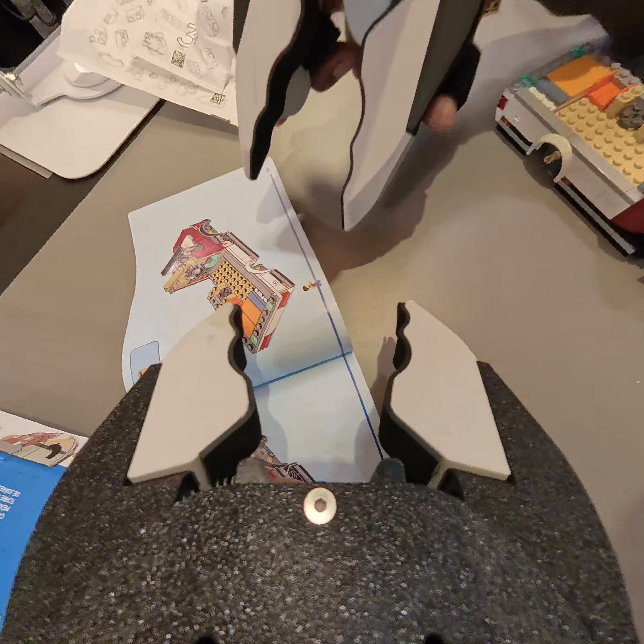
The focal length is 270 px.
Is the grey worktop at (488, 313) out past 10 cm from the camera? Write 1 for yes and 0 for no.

1

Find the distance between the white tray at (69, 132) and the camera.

approximately 25.1 cm

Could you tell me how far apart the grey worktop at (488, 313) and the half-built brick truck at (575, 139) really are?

approximately 12.1 cm

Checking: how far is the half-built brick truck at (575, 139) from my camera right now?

approximately 16.9 cm

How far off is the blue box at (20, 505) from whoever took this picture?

approximately 11.5 cm

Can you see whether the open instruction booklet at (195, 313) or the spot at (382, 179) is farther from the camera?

the open instruction booklet at (195, 313)

